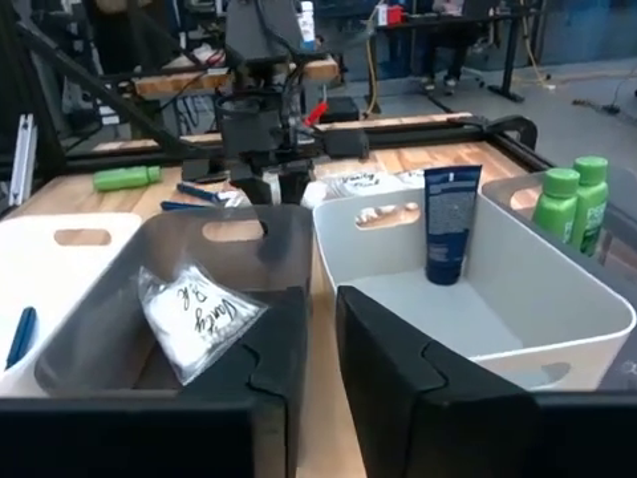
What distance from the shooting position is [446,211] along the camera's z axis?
35.8 centimetres

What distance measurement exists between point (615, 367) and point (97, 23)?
2.025 meters

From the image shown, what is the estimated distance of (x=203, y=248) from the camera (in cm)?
37.3

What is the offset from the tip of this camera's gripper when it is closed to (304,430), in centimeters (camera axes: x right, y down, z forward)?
(-1.1, 9.9, 15.5)

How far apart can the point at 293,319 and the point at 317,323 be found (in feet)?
0.890

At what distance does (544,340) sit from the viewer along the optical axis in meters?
0.294

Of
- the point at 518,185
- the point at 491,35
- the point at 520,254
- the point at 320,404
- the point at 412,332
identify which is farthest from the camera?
the point at 491,35

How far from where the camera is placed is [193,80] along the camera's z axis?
1.648 metres

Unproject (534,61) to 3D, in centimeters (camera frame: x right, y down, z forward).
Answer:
(234.0, -193.4, 486.3)

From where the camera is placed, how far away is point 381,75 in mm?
4683

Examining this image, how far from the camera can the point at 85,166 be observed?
0.704m

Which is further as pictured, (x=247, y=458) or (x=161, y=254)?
(x=161, y=254)

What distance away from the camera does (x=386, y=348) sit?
7.3cm

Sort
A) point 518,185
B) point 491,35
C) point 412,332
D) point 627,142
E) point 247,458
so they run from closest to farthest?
point 247,458 → point 412,332 → point 518,185 → point 627,142 → point 491,35

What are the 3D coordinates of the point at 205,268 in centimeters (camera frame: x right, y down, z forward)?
(-10.0, 2.6, 37.2)

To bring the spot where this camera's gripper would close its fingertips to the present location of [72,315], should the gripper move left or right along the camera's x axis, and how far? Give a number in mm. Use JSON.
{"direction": "left", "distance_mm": 145}

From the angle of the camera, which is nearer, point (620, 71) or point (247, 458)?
point (247, 458)

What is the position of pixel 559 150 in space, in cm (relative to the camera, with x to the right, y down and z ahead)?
(165.5, -61.1, 310.0)

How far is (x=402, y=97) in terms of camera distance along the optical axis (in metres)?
4.600

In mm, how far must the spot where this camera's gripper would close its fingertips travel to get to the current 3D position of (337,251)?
269

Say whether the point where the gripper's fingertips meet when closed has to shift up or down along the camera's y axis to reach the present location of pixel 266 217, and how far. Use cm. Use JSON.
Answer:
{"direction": "up", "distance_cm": 3.6}

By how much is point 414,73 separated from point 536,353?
486.9 centimetres

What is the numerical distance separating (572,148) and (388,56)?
2197mm

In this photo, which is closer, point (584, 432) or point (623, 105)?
point (584, 432)

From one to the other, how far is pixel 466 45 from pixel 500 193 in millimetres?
4477

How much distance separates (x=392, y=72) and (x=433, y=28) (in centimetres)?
65.1

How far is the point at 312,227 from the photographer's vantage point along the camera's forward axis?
1.119ft
